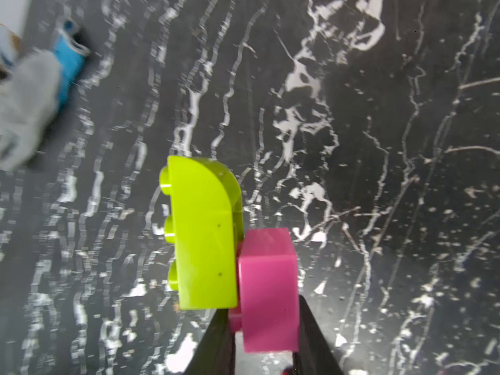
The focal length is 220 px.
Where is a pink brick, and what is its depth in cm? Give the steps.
Position in the image: (267, 260)
Edges: (239, 291), (297, 289)
Apparent span = √((297 − 239)² + (291 − 289)²) = 58 px
Real span ≈ 1.7 cm
Distance from the camera = focal length × real span / apparent span = 220 × 1.7 / 58 = 6.4 cm
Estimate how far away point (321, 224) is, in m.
0.160
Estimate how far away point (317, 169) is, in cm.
16.4
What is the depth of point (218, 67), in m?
0.205
